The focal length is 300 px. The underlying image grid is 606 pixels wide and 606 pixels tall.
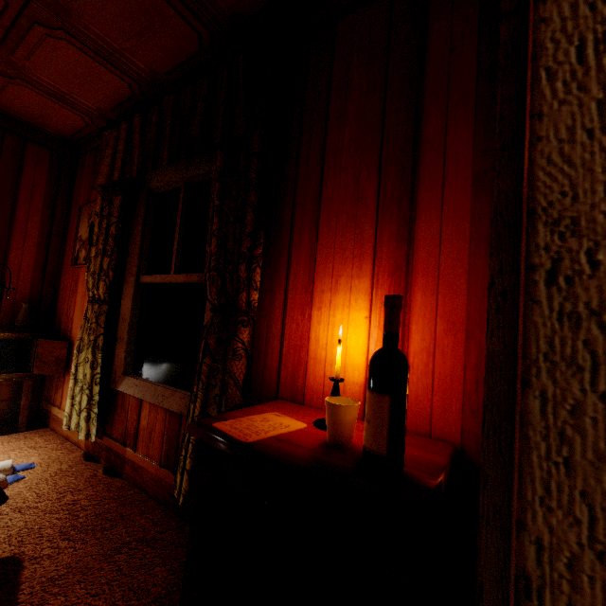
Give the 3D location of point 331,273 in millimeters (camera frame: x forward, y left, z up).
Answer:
(1422, -136, 140)

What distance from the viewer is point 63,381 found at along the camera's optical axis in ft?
9.41

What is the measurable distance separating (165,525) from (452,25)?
9.25 ft

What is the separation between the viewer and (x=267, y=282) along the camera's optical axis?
5.35 ft

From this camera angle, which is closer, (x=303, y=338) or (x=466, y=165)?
(x=466, y=165)

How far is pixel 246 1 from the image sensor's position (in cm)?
166

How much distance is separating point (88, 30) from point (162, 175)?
2.94 feet

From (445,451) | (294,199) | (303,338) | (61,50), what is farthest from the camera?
(61,50)

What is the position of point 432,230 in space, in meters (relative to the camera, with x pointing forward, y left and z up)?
(1.20, -0.51, 0.29)

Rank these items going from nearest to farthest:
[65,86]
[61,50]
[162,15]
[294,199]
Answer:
[294,199]
[162,15]
[61,50]
[65,86]

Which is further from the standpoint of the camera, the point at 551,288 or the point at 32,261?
the point at 32,261

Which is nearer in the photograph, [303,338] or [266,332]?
[303,338]

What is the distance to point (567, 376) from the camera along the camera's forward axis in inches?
16.6

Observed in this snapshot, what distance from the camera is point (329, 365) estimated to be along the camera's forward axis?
1.38 meters

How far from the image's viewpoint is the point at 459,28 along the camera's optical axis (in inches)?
48.3

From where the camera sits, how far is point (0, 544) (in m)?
1.48

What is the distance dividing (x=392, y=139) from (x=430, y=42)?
42 cm

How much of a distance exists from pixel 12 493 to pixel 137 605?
1299mm

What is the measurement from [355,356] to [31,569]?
1737 millimetres

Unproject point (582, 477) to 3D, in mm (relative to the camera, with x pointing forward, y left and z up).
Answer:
(403, -372, -232)

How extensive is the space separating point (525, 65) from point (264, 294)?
129cm

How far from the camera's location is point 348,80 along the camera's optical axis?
58.7 inches

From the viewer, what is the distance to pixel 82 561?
4.67 feet
